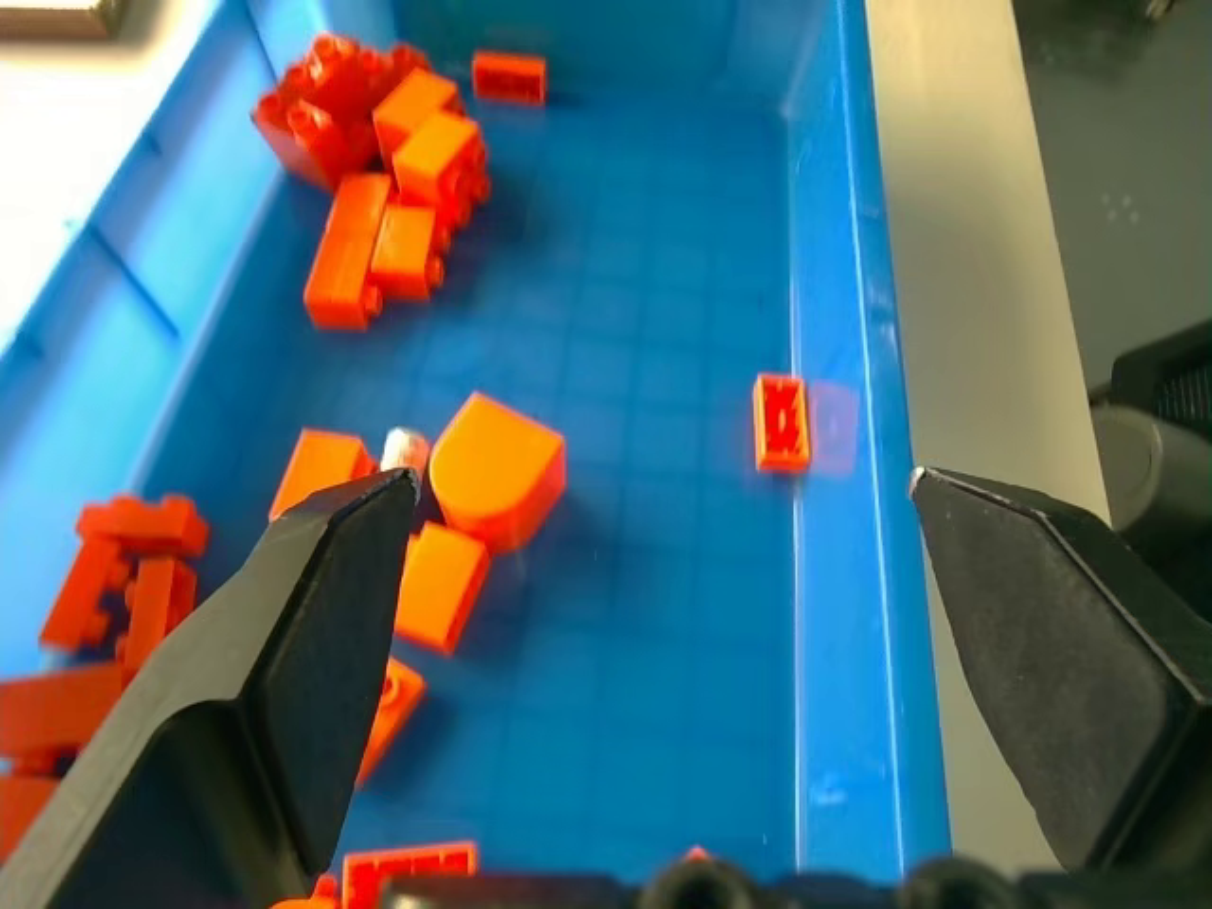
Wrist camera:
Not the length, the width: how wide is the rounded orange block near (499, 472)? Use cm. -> 3.6cm
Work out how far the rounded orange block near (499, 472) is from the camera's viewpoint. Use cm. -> 19.4cm
